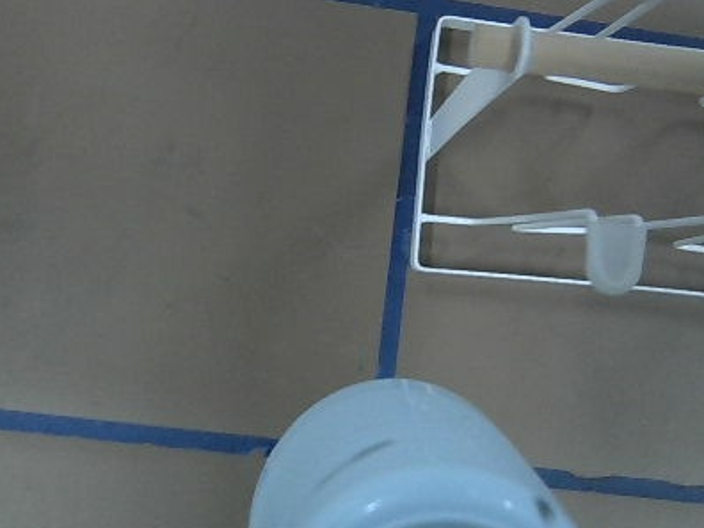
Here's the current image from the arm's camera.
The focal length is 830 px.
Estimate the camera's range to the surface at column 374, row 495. 13.2 cm
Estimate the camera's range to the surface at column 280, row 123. 42.5 cm
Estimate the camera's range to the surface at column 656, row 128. 43.8 cm
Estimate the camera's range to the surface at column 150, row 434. 41.5 cm
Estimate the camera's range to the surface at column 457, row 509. 13.0 cm
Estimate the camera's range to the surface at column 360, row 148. 42.8 cm
